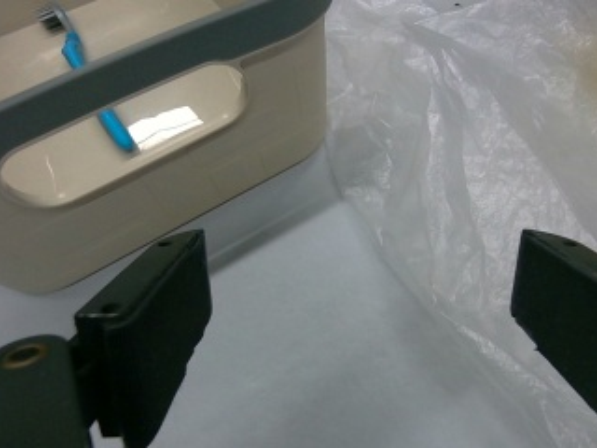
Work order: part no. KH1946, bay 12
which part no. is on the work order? KH1946
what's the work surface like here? It's a smooth, pale whitish-grey surface, partly covered on the right.
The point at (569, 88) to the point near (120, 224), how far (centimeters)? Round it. 24 cm
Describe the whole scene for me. A beige bin with a dark grey rim sits at the upper left, with a blue-handled brush-like item inside it. Crinkled clear plastic sheeting covers the right side of a pale surface. Two dark gripper fingers come in from the lower left and the right edge.
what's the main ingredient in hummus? Chickpeas
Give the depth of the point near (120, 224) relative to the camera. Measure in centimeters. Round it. It's 17 cm away.
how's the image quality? A bit soft and grainy
